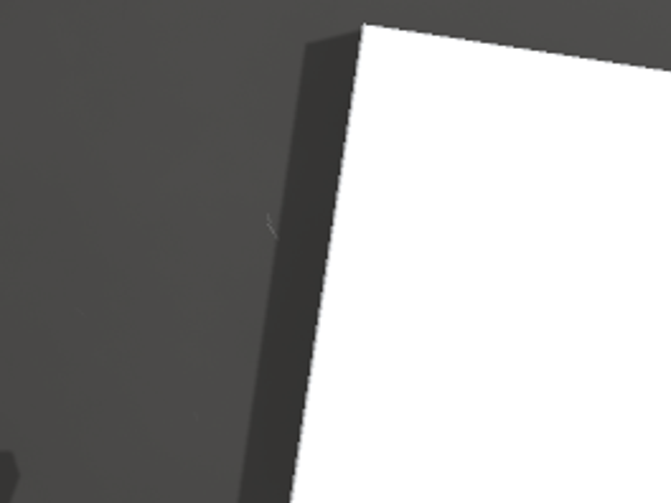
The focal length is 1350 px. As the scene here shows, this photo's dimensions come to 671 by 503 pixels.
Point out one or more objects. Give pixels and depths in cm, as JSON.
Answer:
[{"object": "box", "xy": [547, 313], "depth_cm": 35.4}]

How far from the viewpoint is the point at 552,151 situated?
34.8 centimetres

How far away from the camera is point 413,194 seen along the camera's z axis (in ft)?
1.162

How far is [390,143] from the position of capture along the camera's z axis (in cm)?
35.3

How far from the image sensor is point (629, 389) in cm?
35.5

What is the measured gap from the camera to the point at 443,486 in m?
0.365

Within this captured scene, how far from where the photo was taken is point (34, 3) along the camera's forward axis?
39.4cm

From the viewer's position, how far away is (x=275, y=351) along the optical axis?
0.400 meters

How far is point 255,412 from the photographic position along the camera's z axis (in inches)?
15.89
